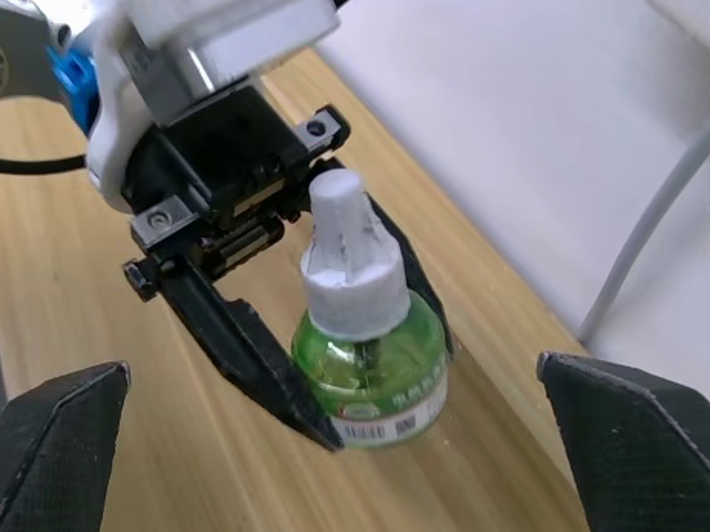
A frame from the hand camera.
The overall length of the green liquid bottle located at (368, 342) works out to 6.3 cm.
Looking through the camera, the green liquid bottle located at (368, 342) is about 16.3 cm away.
